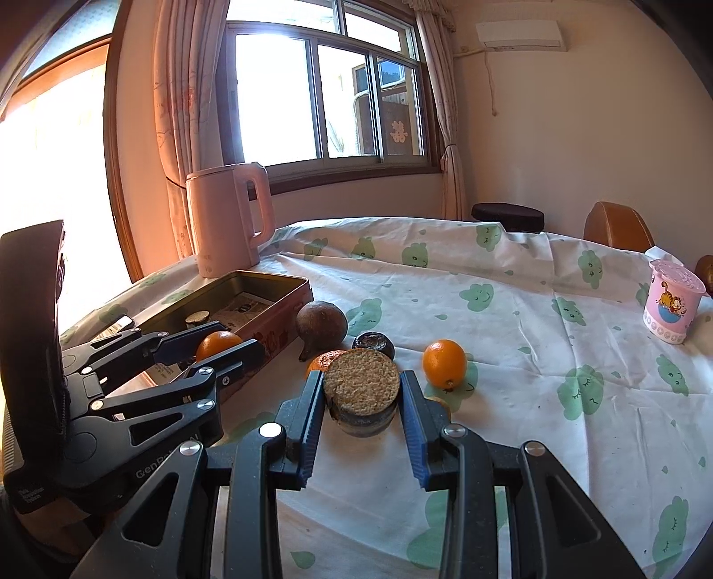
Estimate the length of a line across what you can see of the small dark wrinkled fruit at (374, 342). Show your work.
Physical span ≈ 3.4 cm
Opposite edges: (356, 337), (394, 349)
Apparent span = √((394 - 356)² + (349 - 337)²) = 40 px
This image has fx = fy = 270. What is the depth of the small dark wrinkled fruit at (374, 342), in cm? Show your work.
Distance from the camera = focal length × physical span / apparent span = 270 × 3.4 / 40 = 22.9 cm
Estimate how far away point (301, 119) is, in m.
1.290
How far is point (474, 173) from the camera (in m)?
2.211
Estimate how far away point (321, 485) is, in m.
0.141
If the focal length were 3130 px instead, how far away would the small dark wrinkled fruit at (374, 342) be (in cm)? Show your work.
Distance from the camera = focal length × physical span / apparent span = 3130 × 3.4 / 40 = 266.1 cm
